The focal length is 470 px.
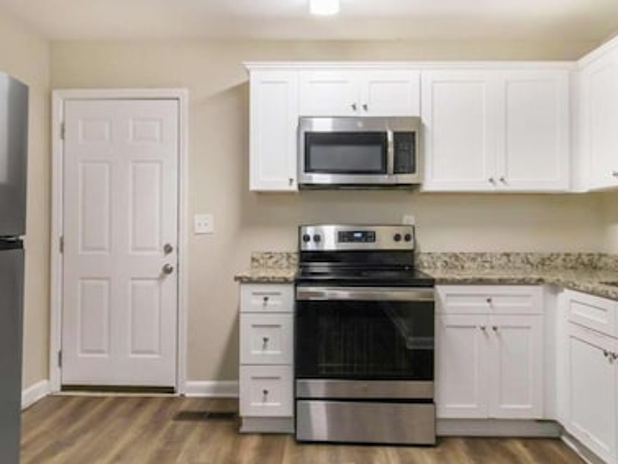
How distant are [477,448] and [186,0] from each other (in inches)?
119

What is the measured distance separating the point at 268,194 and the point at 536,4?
204 centimetres

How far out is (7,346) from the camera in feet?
4.97

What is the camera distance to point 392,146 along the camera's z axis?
9.67 feet

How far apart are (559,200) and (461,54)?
1.23m

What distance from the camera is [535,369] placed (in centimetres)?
272

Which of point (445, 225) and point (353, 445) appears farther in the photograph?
point (445, 225)

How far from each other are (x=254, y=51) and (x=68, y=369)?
2.62m

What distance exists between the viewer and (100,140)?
3.34 meters

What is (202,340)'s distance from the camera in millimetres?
3338

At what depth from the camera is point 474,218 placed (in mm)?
3327

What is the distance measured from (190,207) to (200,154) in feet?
1.25

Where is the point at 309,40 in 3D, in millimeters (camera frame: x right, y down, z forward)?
(-2, -1355, 3314)

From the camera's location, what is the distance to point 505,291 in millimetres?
2720

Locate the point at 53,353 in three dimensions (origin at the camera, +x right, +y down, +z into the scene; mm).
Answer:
(-1807, 855, 3308)

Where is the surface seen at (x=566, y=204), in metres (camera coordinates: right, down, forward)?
(1.79, -0.20, 3.31)

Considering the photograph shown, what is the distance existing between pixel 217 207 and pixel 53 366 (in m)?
1.61

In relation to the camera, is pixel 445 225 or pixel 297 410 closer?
pixel 297 410

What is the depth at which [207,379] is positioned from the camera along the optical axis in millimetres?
3336

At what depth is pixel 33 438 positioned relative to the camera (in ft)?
8.62

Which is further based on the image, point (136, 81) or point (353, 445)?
point (136, 81)
